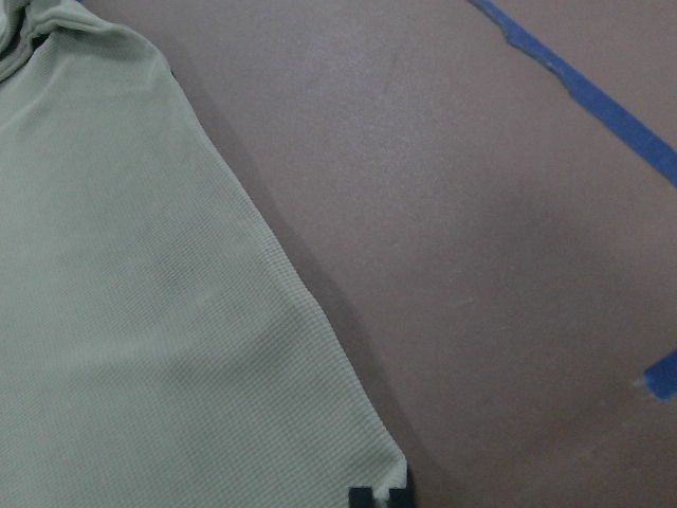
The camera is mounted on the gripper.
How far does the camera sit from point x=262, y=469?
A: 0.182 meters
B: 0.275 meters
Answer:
A
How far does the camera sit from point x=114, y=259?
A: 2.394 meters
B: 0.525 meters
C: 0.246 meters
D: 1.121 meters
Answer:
C
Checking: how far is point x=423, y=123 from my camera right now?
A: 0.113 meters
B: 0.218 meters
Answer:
B
